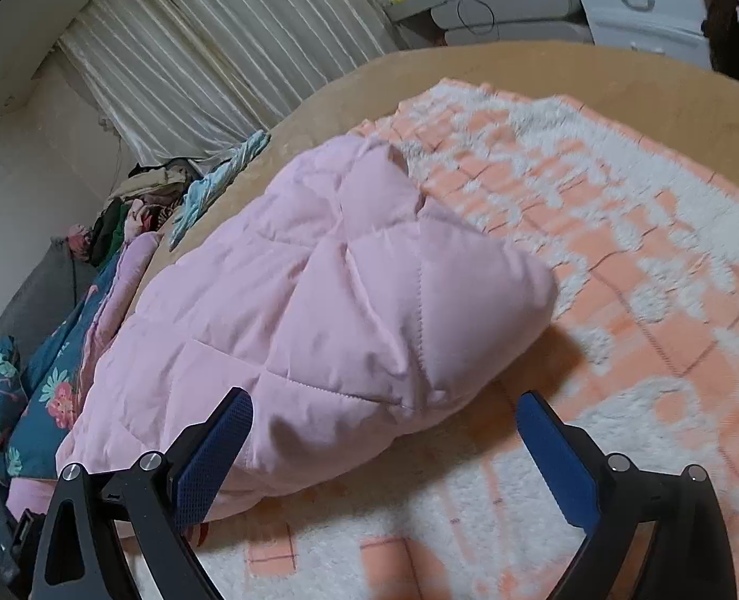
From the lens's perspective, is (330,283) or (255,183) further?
(255,183)

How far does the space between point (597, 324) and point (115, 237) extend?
2.247m

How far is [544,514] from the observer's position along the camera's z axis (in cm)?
9.5

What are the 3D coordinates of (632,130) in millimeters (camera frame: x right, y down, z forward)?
(223, -147, 183)

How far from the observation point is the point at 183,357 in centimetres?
15.7

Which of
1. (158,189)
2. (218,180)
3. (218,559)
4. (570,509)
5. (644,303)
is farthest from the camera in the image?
(158,189)

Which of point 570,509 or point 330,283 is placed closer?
point 570,509

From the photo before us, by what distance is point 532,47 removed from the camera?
0.417 metres

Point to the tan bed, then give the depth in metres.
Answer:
(494, 64), 0.427 metres

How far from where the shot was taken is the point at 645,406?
0.097 meters

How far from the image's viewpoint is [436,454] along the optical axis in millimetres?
141

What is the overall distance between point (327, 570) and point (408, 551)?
4.6 centimetres

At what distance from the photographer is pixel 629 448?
92mm

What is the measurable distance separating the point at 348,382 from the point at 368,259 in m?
0.050

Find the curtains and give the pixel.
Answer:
(217, 32)

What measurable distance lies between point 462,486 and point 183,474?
0.371 feet

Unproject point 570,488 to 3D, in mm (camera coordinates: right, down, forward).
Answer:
(52, 49, 63)

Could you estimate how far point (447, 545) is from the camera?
108 millimetres

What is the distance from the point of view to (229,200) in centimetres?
79.9
